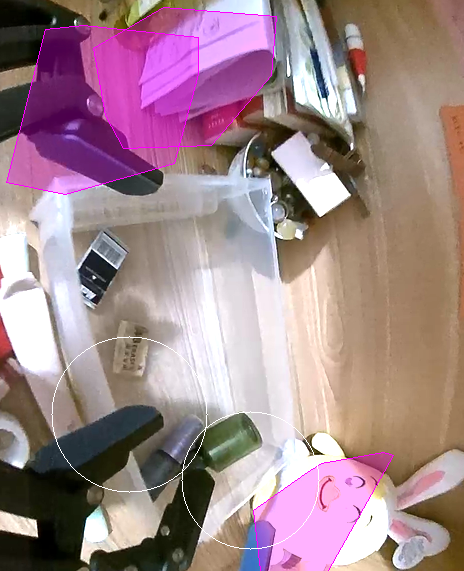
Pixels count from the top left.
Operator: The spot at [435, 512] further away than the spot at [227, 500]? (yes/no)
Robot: Yes.
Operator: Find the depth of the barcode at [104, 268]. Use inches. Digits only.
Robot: 8.1
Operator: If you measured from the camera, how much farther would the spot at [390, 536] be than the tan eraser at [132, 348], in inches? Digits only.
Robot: 1.4
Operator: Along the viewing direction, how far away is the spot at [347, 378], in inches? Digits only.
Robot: 14.2
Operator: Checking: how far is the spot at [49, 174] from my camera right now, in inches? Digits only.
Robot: 7.3
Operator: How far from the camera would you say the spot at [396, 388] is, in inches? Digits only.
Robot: 12.5
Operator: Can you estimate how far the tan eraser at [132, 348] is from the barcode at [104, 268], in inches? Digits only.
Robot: 2.5
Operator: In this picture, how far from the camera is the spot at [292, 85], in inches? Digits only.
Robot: 6.8
